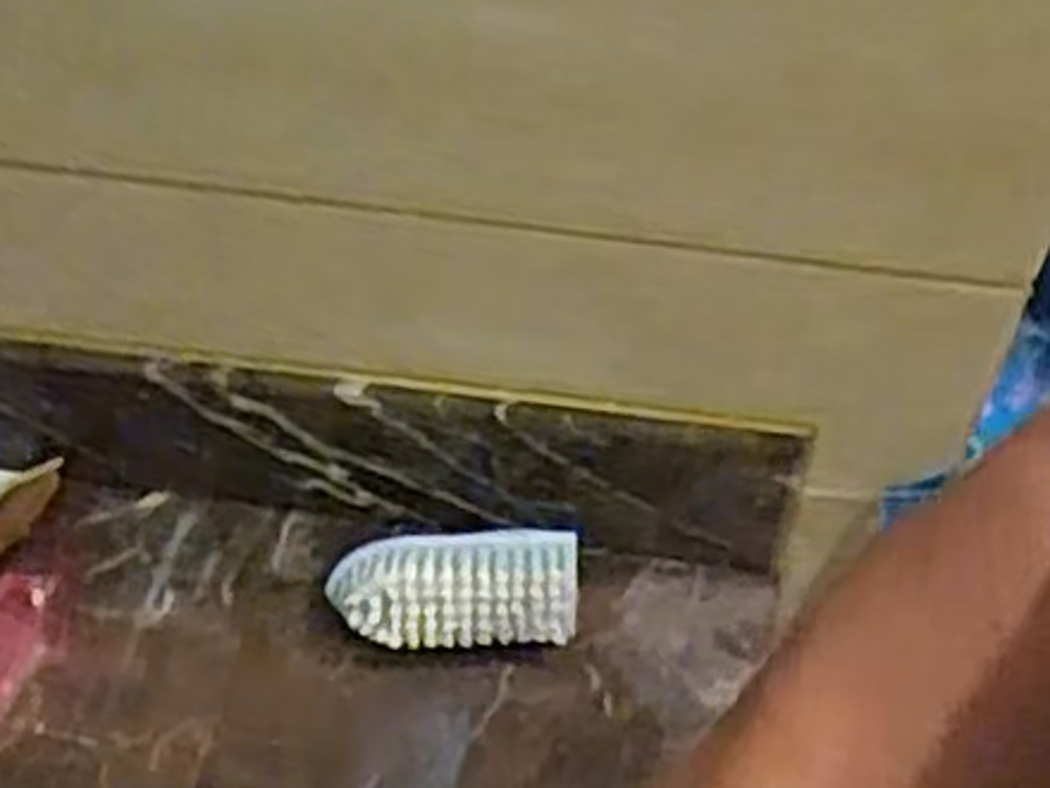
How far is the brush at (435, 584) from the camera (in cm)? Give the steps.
Edges: (325, 598), (577, 587)
True size parallel to the image plane ≈ 13.1 cm
Size in the image = √((577 - 325)² + (598 - 587)²) = 252 px
Focal length ≈ 1590 px
Depth = focal length × true size / size in the image = 1590 × 13.1 / 252 = 82.7 cm
